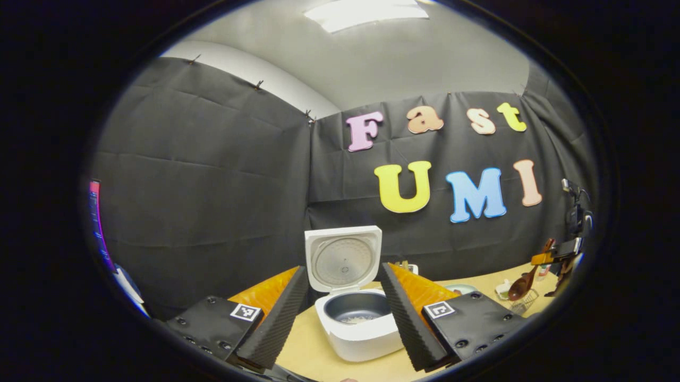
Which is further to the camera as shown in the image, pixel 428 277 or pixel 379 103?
pixel 379 103

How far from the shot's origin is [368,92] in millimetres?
2467

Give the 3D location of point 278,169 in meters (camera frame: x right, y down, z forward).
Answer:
(-0.415, -0.179, 1.080)

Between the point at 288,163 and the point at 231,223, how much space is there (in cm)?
64.0

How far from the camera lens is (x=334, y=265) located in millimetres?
514

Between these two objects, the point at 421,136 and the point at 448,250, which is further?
the point at 421,136

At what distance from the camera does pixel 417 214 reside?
0.877 meters

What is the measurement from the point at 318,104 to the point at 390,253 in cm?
283.4

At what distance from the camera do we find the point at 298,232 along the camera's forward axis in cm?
115.0

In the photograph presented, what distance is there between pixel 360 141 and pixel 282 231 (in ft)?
2.938

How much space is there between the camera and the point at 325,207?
1.188 meters

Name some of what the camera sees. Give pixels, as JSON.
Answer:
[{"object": "wire chopstick holder", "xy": [525, 303]}, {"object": "white rice cooker", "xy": [356, 334]}]

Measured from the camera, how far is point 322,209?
1203 millimetres

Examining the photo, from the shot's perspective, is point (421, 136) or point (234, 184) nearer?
point (234, 184)

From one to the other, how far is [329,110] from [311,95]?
0.557 meters

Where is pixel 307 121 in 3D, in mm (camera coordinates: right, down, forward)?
(-309, -776, 1466)

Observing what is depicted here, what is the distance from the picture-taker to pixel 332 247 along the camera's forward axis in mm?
502

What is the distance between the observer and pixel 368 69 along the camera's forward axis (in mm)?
1885
